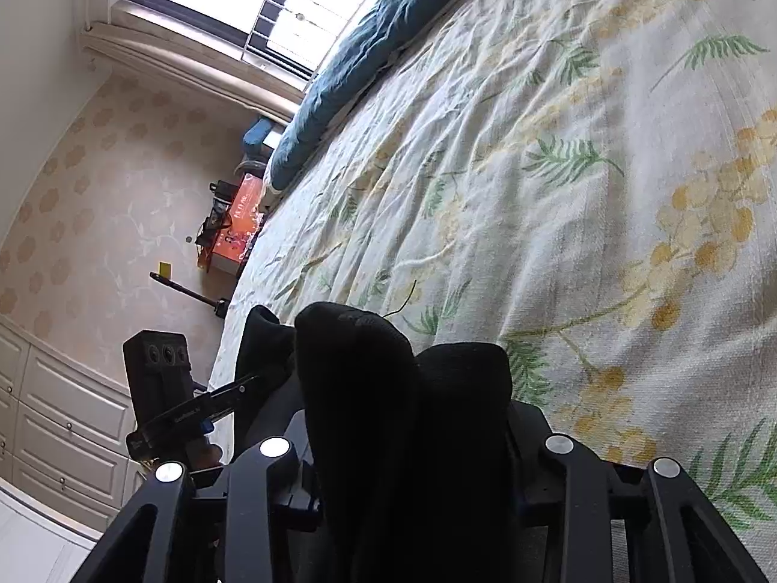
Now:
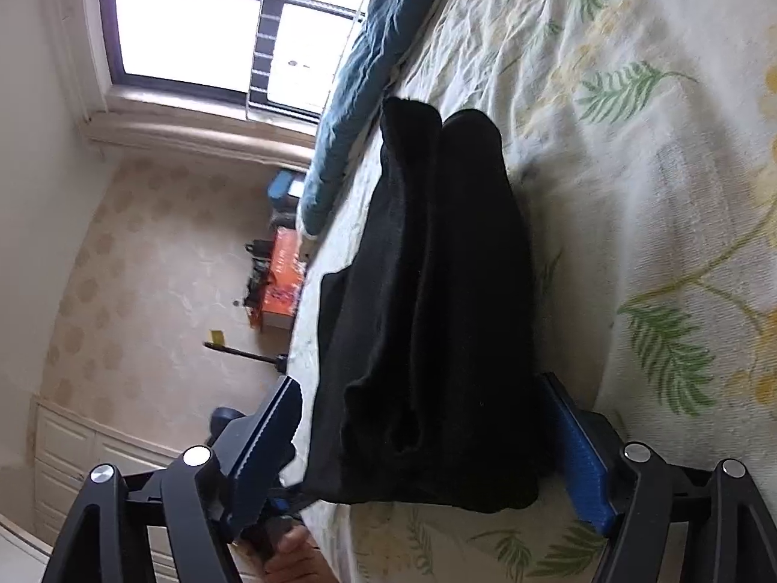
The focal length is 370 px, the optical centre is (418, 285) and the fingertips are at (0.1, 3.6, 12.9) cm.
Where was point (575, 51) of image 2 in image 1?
[544, 108]
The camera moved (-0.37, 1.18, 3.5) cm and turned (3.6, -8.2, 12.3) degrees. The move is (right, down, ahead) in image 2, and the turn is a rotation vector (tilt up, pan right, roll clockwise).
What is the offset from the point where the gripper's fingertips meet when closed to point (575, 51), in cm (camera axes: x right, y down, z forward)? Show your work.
In image 1: (544, 108)
Lens distortion: too large to triangulate
Estimated depth ~ 14.4 cm
Right of the camera ~ 7.8 cm
Down from the camera ~ -11.6 cm
Offset = (right, down, depth) - fingertips = (7.8, -11.6, 14.4) - (0.1, 3.6, 12.9) = (7.7, -15.2, 1.5) cm
If I closed now, would that point be between the fingertips? no
